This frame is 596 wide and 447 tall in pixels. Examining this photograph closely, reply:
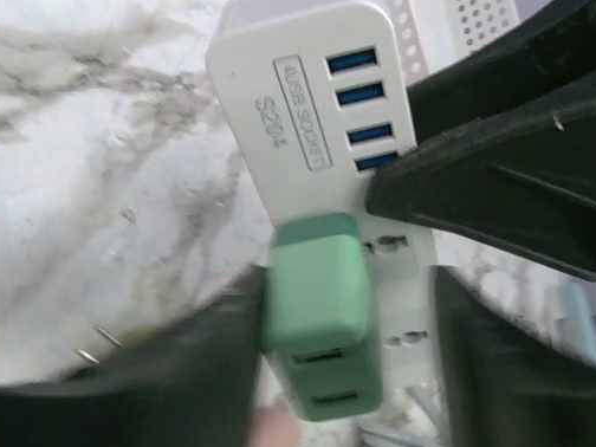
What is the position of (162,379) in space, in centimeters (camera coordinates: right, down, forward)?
(-1.8, 2.1, 7.5)

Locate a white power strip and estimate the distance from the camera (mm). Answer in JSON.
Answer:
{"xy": [286, 77], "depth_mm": 133}

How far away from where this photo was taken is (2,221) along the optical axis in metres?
0.263

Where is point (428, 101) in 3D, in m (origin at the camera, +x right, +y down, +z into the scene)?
(0.044, -0.042, 0.169)

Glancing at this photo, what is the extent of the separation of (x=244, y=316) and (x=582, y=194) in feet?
0.329

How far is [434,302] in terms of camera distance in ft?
0.428

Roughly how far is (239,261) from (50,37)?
0.537 feet

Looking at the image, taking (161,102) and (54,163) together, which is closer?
(54,163)

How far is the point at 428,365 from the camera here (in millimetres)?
191

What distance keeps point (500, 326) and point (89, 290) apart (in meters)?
0.234

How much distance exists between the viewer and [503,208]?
5.82 inches

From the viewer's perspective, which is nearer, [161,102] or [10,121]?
[10,121]

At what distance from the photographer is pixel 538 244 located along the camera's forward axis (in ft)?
0.495

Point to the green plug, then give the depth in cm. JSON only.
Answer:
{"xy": [317, 290], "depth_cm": 13.0}

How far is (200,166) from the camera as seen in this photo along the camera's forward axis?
33.7 cm

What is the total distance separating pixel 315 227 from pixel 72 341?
17.2cm

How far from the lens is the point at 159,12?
347 millimetres

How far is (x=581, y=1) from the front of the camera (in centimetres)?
14.9

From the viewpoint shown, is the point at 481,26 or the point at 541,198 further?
the point at 481,26
